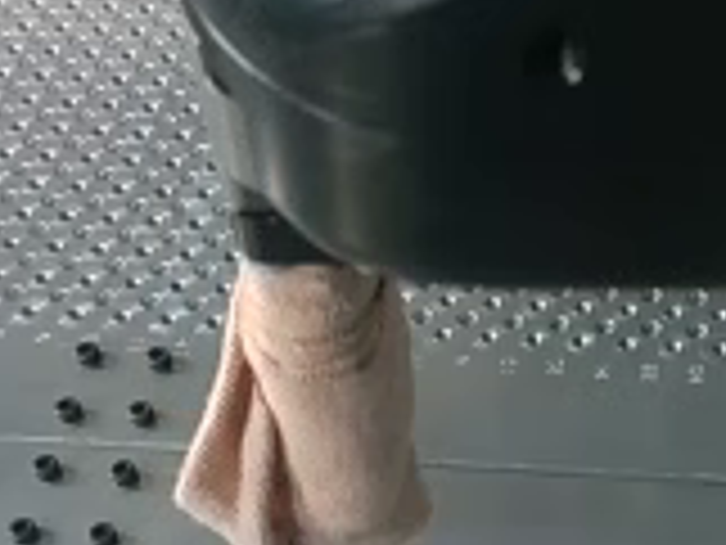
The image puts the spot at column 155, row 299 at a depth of six hundred twenty millimetres.
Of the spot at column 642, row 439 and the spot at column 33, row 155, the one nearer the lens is the spot at column 642, row 439.
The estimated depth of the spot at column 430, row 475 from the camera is five hundred thirty-eight millimetres.
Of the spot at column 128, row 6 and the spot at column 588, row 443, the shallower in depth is the spot at column 588, row 443.
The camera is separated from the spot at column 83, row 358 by five hundred ninety-five millimetres.
